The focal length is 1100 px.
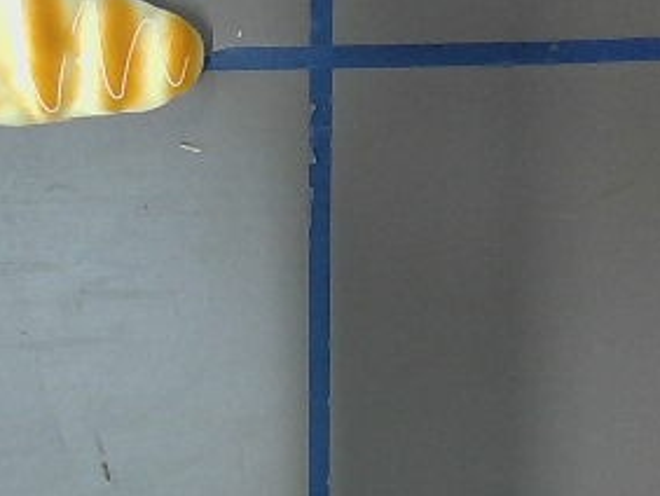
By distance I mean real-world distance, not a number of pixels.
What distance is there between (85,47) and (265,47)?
8.0 centimetres

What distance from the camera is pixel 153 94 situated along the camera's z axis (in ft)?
1.488

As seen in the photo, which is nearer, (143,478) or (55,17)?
(55,17)

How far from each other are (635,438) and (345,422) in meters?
0.139

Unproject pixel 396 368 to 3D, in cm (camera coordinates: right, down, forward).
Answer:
(3.1, 5.7, 51.6)

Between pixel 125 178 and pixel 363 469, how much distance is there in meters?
0.179

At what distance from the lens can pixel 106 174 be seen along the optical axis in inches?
19.08

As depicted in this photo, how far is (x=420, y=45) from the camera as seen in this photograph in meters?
0.482

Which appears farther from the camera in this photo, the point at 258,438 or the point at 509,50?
the point at 258,438

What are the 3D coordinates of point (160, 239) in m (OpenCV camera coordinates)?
(-0.077, -0.004, 0.494)

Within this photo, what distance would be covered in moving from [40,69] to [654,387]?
0.315m

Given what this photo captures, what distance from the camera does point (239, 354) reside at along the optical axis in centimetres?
50.9

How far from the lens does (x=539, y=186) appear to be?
0.500 metres

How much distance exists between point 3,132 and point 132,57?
74 mm

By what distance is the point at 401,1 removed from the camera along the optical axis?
1.565ft

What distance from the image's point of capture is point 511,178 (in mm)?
499

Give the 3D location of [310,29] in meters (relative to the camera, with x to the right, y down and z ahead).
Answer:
(-0.009, -0.094, 0.477)

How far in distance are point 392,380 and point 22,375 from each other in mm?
174

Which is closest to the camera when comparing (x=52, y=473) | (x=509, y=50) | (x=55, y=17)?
(x=55, y=17)

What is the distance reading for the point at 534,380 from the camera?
0.522m

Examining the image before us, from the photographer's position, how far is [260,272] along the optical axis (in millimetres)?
501

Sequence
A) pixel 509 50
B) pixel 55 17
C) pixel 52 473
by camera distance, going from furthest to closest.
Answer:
pixel 52 473 > pixel 509 50 > pixel 55 17

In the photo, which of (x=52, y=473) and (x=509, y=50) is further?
(x=52, y=473)
